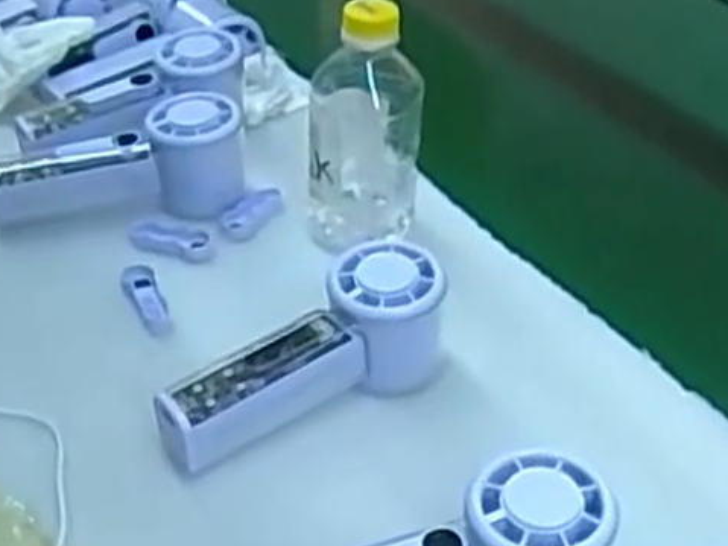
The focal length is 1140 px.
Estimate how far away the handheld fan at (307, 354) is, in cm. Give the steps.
Edges: (154, 408), (445, 295)
Real size ~ 15.2 cm
Size in pixels = sqrt((445 - 154)**2 + (408 - 295)**2) = 312 px
Depth = focal length * real size / size in pixels = 1140 * 15.2 / 312 = 55.5 cm
